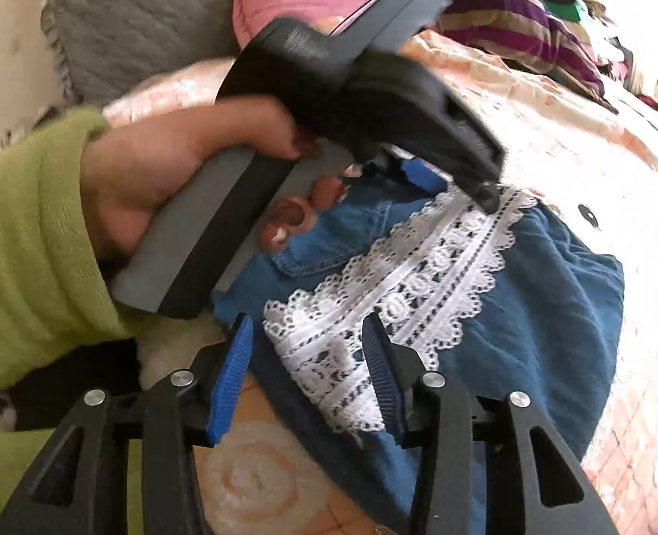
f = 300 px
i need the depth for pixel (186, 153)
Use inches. 3.8 in
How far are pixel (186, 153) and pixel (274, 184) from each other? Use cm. 3.9 cm
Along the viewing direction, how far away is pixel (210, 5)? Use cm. 42.5 cm
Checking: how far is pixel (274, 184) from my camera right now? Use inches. 4.8 in
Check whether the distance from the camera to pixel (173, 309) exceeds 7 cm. yes
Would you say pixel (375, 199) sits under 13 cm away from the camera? no
